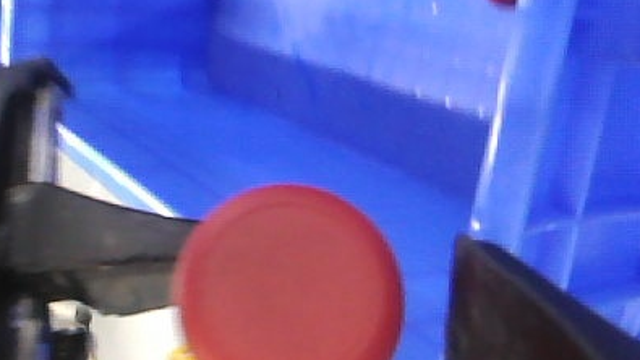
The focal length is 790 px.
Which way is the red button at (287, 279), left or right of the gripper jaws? right
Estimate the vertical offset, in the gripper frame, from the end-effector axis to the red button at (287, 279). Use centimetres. up: 0.3 cm
